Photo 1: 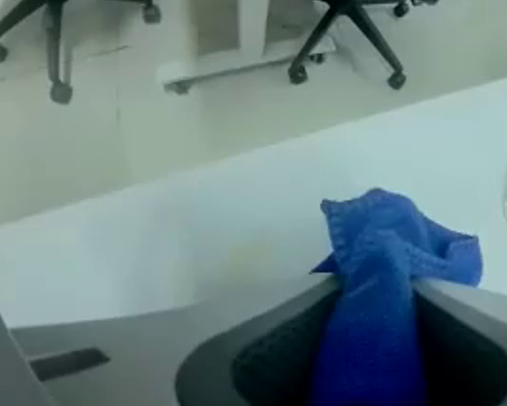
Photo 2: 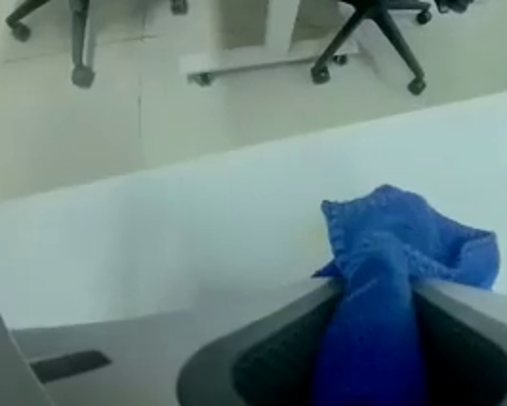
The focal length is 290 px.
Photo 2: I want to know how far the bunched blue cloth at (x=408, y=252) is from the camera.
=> 94 millimetres
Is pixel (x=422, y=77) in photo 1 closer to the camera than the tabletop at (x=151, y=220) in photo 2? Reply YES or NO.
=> NO
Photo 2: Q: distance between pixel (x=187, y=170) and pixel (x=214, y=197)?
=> 15 millimetres
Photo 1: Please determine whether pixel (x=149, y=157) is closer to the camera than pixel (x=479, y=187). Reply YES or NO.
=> NO
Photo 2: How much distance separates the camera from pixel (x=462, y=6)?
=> 454 millimetres
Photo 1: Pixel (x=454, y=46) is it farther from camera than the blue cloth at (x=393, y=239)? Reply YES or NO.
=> YES
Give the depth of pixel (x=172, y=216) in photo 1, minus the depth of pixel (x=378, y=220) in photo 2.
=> 24 millimetres
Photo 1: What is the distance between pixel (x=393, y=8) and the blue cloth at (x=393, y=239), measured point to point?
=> 1347 millimetres
